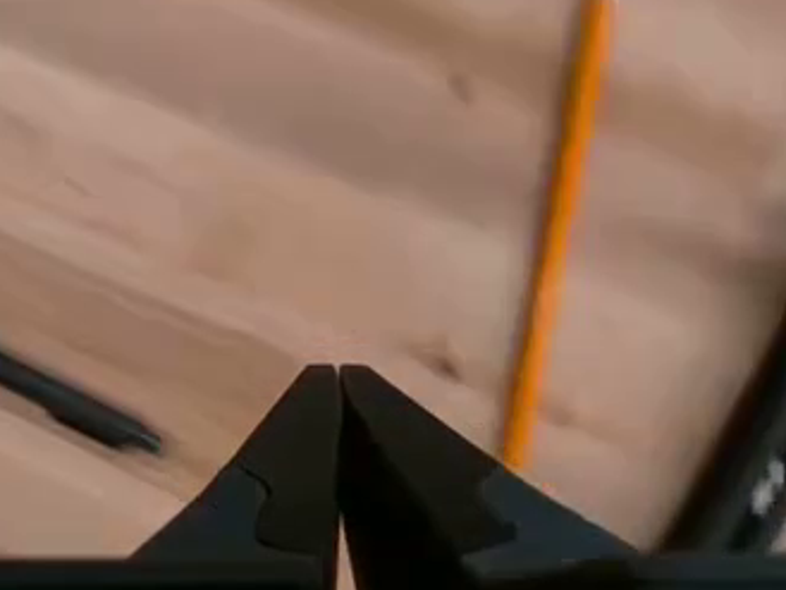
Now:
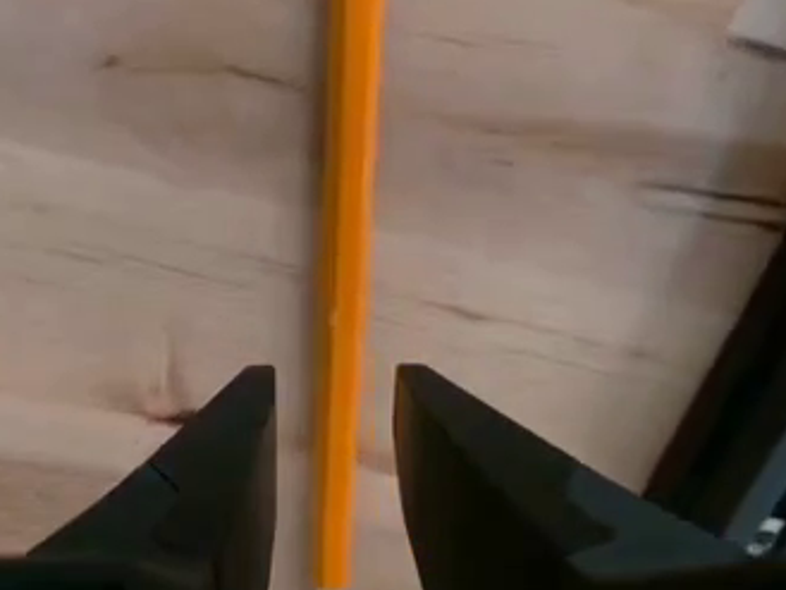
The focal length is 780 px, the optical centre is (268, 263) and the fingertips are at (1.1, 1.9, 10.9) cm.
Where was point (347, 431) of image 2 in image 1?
[534, 387]
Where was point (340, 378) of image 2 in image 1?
[534, 352]
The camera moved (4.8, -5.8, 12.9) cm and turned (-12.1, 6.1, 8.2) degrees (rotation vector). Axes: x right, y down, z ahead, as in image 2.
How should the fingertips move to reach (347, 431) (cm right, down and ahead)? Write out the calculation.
In image 1: (534, 387)
Lens distortion: small
Corrected for the turn = (534, 387) rotated by (12.1, -6.1, -8.2) degrees = (446, 188)
Disparity in y = 188 - 431 = -243 px
Pixels from centre = 188 - 263 = -75 px
Depth = (focal length * move down - pixels from centre * move ahead) / disparity = (780 * (-5.8) - (-75) * 12.9) / (-243) = (-4524 - (-967.5)) / (-243) = -3556.5 / (-243) = 14.6 cm
Right of the camera = (x - centre x) * depth / focal length = (347 - 268) * 14.6 / 780 = 1.5 cm
Down from the camera = (y - centre y) * depth / focal length = (431 - 263) * 14.6 / 780 = 3.1 cm
Offset = (right, down, depth) - fingertips = (1.5, 3.1, 14.6) - (1.1, 1.9, 10.9) = (0.4, 1.2, 3.7) cm
If I closed now, would that point be between the fingertips? no
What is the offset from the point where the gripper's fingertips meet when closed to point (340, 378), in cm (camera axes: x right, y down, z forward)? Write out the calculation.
In image 1: (534, 352)
Lens distortion: small
Corrected for the turn = (534, 352) rotated by (12.1, -6.1, -8.2) degrees = (443, 155)
Disparity in y = 155 - 378 = -223 px
Pixels from centre = 155 - 263 = -108 px
Depth = (focal length * move down - pixels from centre * move ahead) / disparity = (780 * (-5.8) - (-108) * 12.9) / (-223) = (-4524 - (-1393.2)) / (-223) = -3130.8 / (-223) = 14.0 cm
Right of the camera = (x - centre x) * depth / focal length = (340 - 268) * 14.0 / 780 = 1.3 cm
Down from the camera = (y - centre y) * depth / focal length = (378 - 263) * 14.0 / 780 = 2.1 cm
Offset = (right, down, depth) - fingertips = (1.3, 2.1, 14.0) - (1.1, 1.9, 10.9) = (0.2, 0.2, 3.1) cm
If I closed now, would that point be between the fingertips? no
